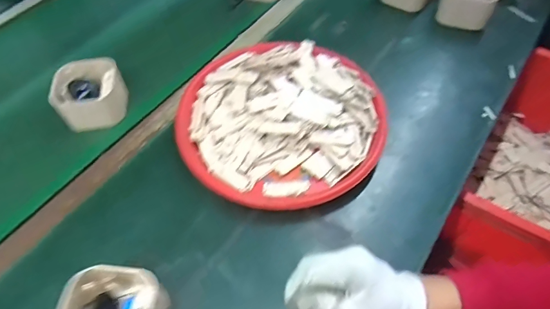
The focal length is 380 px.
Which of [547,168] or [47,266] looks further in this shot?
[547,168]

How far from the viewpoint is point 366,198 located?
1.615ft

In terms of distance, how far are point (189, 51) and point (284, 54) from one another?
0.887 ft

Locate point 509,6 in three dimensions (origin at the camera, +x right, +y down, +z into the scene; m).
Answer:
(0.442, -0.280, 0.708)

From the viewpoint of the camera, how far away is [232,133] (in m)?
0.525

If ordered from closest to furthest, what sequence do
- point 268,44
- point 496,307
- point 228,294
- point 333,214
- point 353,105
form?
point 496,307 → point 228,294 → point 333,214 → point 353,105 → point 268,44

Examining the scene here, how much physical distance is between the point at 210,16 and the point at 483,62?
51.7 cm

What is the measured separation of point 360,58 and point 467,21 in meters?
0.200

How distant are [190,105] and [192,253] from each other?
0.715ft

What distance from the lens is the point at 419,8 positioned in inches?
27.78

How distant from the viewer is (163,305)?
41.9 cm

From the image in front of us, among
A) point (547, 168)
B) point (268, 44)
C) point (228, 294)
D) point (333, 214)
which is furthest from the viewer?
point (547, 168)

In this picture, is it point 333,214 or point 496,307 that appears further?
point 333,214

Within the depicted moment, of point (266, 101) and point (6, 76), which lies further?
point (6, 76)

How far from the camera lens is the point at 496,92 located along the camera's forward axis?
58.5 centimetres

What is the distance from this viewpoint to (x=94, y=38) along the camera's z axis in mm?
771

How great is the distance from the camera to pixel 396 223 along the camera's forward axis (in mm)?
474

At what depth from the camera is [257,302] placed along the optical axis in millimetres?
417

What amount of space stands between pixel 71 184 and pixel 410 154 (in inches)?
18.61

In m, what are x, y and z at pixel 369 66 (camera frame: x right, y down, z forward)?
(0.165, -0.154, 0.657)

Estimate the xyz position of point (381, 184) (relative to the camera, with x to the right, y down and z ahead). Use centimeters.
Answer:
(14.4, 4.0, 50.7)

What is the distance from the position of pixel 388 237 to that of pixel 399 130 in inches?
7.09

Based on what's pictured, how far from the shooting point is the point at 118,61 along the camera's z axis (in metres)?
0.776
